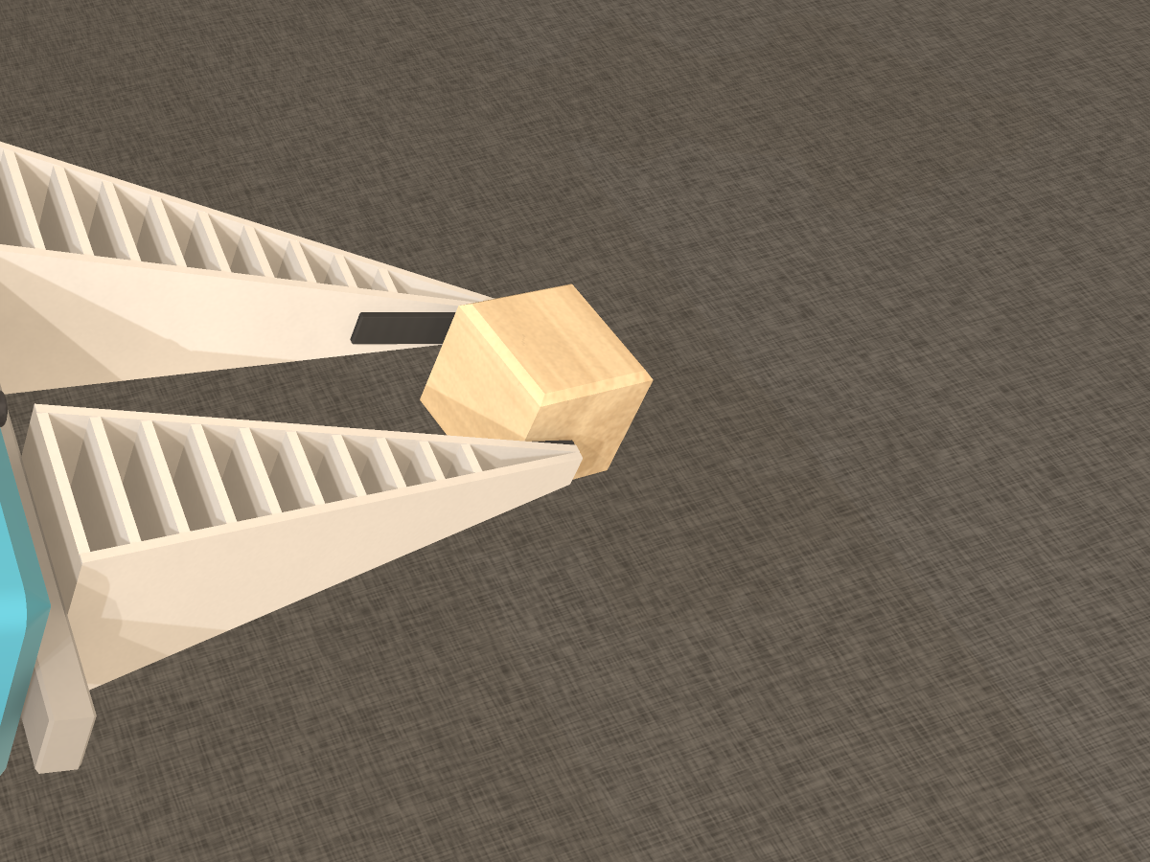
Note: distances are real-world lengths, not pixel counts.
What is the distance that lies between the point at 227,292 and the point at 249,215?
137.1cm

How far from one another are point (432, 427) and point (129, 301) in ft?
3.761

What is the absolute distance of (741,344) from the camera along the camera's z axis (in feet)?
5.011

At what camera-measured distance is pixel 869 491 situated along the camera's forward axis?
1.401 meters

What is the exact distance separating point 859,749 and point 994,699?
95mm

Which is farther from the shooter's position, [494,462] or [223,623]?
[494,462]

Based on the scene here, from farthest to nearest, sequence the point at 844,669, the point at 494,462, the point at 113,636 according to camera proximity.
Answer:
1. the point at 844,669
2. the point at 494,462
3. the point at 113,636

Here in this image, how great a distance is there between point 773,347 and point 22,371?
4.039 ft

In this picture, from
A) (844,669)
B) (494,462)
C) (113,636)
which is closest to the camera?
(113,636)

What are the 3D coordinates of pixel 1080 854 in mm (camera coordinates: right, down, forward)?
(288, 242, 1166)

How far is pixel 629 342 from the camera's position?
1.531 metres

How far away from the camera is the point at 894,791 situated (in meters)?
1.203

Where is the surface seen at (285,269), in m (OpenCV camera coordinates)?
(-0.048, -0.027, 0.336)

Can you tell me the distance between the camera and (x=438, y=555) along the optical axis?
1.360 meters

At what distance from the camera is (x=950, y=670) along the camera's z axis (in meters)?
1.275

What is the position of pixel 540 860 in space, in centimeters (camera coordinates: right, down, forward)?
(-2.0, 24.5, 116.9)

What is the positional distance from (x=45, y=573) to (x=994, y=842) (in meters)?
0.980

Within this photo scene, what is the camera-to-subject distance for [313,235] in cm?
164.3

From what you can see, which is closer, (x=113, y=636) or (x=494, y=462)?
(x=113, y=636)

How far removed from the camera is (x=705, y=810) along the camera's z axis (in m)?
1.194

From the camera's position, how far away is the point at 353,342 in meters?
0.338

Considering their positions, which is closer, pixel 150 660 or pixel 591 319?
pixel 150 660

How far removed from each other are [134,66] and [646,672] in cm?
86.7
